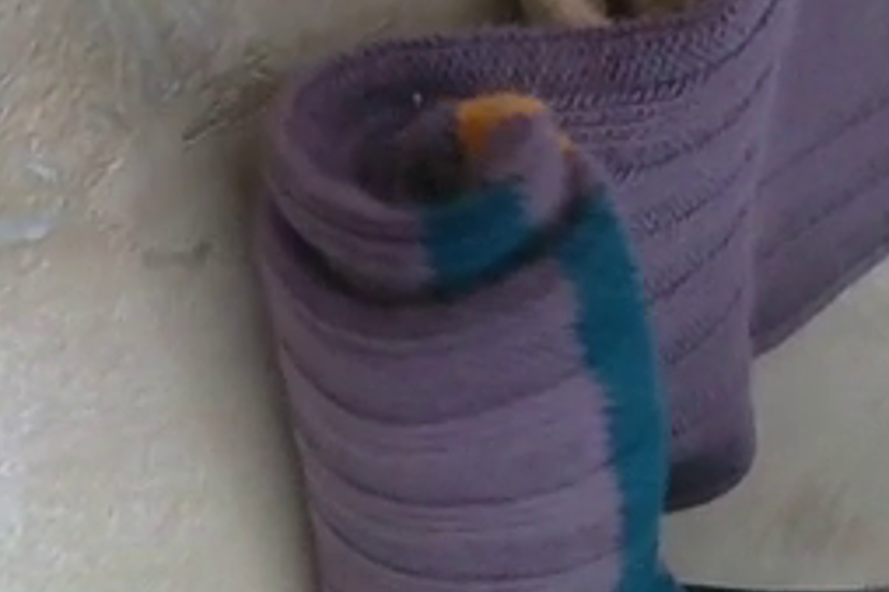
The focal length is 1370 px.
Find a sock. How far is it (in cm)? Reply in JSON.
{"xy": [449, 271], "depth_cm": 13.0}
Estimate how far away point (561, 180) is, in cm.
13.0
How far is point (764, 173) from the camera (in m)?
0.22
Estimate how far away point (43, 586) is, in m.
0.14
